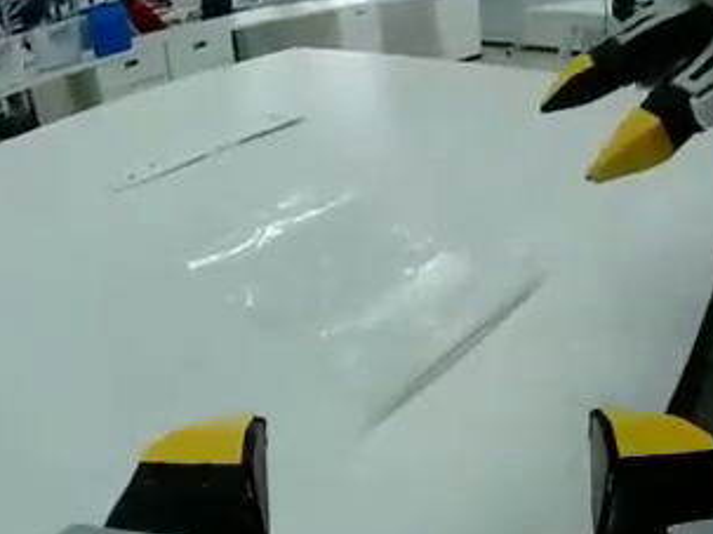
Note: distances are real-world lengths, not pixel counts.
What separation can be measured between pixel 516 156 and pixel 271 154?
29.8 cm

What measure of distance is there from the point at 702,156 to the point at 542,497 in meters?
0.475

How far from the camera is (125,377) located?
0.975ft

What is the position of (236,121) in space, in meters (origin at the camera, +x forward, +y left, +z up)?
(0.744, 0.193, 0.222)

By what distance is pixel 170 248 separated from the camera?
1.422ft

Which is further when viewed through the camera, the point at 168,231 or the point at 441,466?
the point at 168,231

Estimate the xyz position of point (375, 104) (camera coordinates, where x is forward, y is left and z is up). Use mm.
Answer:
(748, -27, 252)

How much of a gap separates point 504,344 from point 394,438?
9.2cm

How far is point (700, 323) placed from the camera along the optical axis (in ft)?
0.863

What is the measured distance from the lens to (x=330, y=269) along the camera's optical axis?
37.9 centimetres

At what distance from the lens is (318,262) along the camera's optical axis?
1.275ft

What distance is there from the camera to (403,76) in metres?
0.905

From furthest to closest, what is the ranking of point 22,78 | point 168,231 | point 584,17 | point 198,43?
1. point 198,43
2. point 584,17
3. point 22,78
4. point 168,231

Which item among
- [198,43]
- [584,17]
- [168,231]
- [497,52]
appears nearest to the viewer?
[168,231]

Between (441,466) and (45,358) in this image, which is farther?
(45,358)

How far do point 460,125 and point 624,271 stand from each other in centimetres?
36.3

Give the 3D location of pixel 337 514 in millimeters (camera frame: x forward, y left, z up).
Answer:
(209, 12, -114)

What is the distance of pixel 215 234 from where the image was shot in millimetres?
446

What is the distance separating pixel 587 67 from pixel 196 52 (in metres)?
2.355

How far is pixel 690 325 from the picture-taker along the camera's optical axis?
263mm

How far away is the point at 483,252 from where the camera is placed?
0.372 m

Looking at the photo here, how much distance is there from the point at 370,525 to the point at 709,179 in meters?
0.462

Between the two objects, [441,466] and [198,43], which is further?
[198,43]
